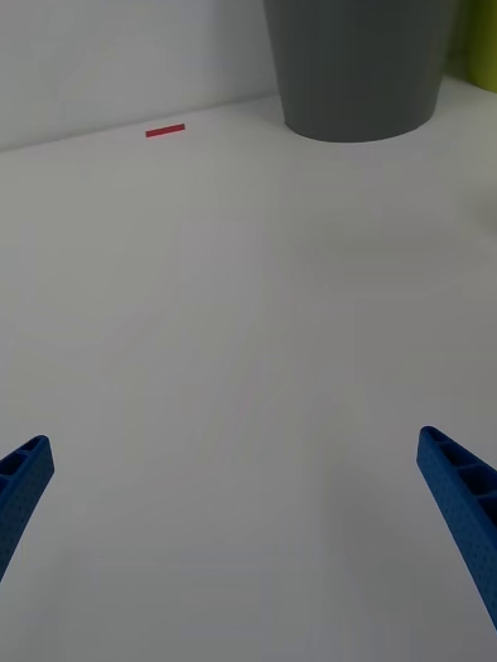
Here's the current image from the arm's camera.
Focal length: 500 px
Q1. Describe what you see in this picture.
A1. Two blue gripper fingers are open over a mostly empty white surface, with a dark gray container, part of a yellow-green object and a small red strip toward the back.

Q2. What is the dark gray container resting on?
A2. It is resting on a plain white surface.

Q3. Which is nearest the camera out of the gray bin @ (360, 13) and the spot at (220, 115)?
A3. That's the gray bin @ (360, 13).

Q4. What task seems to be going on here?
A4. The task isn't clear, but your open, empty gripper is over a white surface with a gray container ahead.

